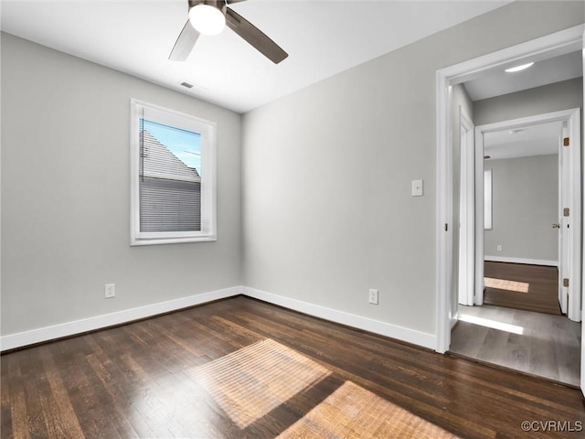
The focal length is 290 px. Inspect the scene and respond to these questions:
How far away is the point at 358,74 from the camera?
2725mm

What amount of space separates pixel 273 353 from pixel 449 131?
7.22 feet

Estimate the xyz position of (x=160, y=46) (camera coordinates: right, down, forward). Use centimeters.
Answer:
(-111, -145, 240)

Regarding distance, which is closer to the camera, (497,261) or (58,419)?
(58,419)

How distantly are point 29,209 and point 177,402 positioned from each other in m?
1.99

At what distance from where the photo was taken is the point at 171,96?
10.7ft

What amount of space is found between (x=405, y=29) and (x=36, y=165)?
316cm

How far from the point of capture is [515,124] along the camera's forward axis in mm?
3225

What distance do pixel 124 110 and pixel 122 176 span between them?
0.68 meters

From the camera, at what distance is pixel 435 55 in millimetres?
2260

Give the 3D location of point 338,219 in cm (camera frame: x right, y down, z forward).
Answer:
(47, 0, 289)

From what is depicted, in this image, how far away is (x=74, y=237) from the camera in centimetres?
255

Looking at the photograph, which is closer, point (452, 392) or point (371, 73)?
point (452, 392)

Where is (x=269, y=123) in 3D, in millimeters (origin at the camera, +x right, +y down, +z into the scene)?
(-293, -1212, 3598)

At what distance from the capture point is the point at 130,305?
9.49 feet

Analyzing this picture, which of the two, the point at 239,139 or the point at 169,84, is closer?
the point at 169,84

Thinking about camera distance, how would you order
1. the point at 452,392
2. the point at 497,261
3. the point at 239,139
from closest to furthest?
the point at 452,392 → the point at 239,139 → the point at 497,261

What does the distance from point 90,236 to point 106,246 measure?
0.16 meters

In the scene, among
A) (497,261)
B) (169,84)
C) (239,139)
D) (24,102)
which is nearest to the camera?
(24,102)

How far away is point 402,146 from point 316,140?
96 centimetres

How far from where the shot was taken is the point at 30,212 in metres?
2.33

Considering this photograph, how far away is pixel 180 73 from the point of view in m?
2.87

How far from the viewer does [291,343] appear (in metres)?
2.39
